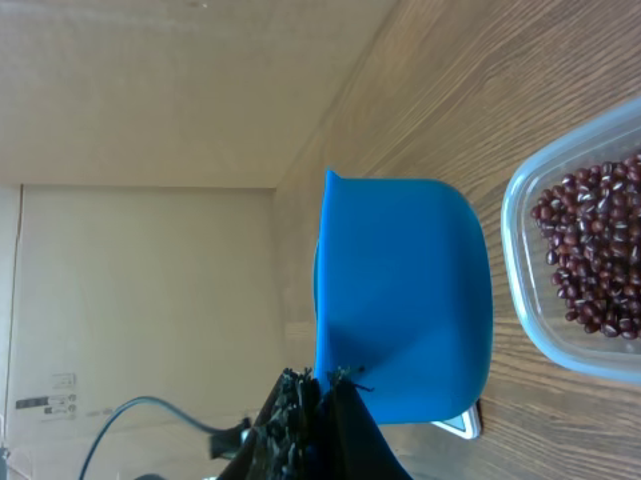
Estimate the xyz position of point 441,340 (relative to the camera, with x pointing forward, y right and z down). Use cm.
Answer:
(10.0, 2.8, 2.3)

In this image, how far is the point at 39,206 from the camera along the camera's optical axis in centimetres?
101.9

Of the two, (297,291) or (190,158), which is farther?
(297,291)

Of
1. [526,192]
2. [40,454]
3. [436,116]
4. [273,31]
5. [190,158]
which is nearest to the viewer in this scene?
[526,192]

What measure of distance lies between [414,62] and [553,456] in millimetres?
399

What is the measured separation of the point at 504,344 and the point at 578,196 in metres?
0.176

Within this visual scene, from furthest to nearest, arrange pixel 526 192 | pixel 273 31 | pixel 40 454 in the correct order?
pixel 40 454 → pixel 273 31 → pixel 526 192

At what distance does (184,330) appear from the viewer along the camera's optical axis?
1.130 m

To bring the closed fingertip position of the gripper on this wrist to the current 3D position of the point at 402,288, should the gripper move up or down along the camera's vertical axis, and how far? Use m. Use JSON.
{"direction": "up", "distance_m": 0.023}

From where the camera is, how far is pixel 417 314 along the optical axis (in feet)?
0.328

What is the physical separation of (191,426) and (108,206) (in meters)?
0.594

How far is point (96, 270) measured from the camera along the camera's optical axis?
1060 mm

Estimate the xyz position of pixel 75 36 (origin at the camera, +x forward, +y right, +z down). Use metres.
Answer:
(0.516, -0.293, -0.243)

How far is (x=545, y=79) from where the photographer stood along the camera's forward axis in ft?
1.005

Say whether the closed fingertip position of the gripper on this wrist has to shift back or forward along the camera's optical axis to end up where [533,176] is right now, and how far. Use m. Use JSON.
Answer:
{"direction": "forward", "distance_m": 0.138}

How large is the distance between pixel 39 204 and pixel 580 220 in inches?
44.35

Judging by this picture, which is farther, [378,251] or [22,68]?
[22,68]

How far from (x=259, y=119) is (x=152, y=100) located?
0.185 meters

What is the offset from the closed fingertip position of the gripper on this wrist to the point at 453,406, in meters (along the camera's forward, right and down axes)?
(0.010, 0.031, 0.006)

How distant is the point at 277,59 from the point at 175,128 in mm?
277

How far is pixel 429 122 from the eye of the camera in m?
0.456

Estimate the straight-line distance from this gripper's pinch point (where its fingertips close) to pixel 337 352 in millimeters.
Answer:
10

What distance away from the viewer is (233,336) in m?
1.174

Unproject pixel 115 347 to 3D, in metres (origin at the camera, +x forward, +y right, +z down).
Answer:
(1.070, -0.504, 0.264)

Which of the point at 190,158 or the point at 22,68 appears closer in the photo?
the point at 22,68

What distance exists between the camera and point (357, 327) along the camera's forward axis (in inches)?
3.88

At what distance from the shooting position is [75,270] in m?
1.044
